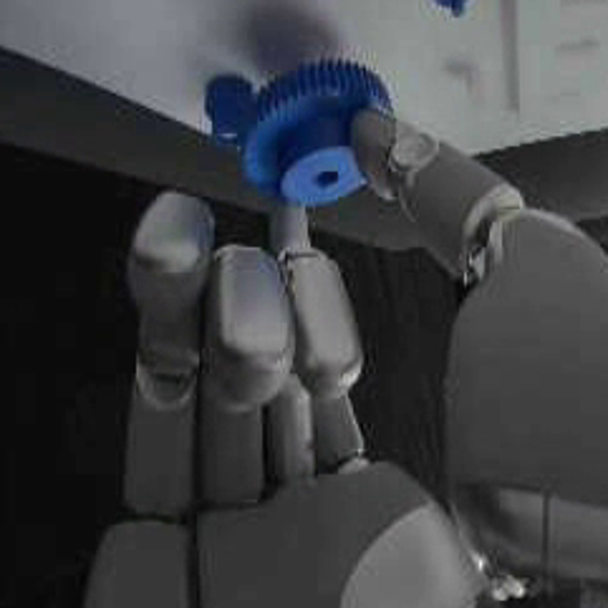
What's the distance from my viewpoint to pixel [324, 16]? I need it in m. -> Its depth is about 0.106 m.
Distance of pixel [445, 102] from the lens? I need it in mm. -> The camera is 161 mm from pixel [445, 102].
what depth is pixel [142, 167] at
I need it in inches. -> Roughly 9.0 in.
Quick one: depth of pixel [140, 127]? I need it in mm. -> I'd say 180 mm.
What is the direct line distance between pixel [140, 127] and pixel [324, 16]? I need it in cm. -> About 12.7 cm apart.
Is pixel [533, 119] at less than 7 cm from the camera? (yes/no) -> No.
